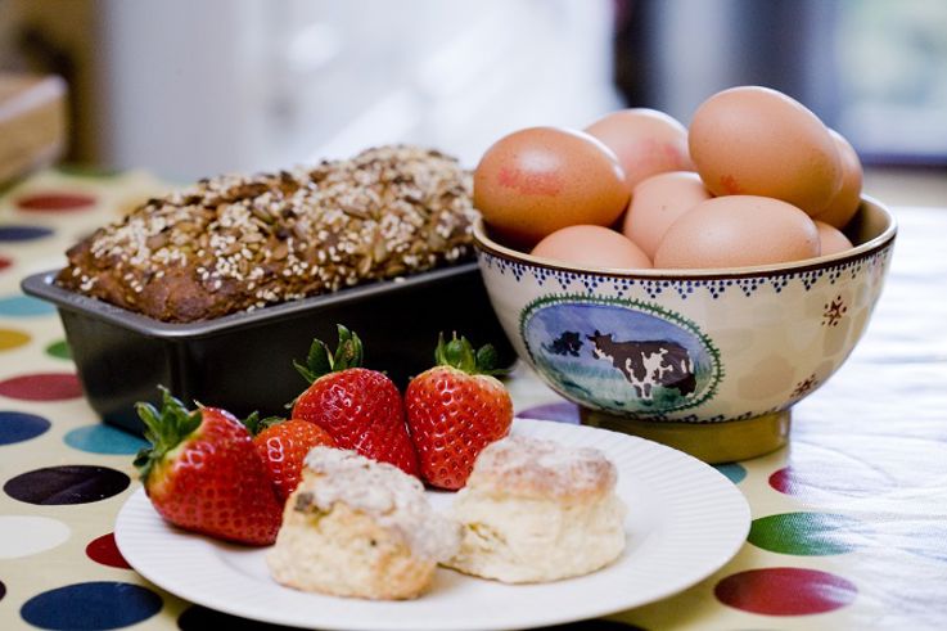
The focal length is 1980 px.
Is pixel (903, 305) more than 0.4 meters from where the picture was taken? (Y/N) Y
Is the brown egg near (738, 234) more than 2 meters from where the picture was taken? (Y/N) N
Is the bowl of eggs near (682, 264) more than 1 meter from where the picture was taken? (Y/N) N
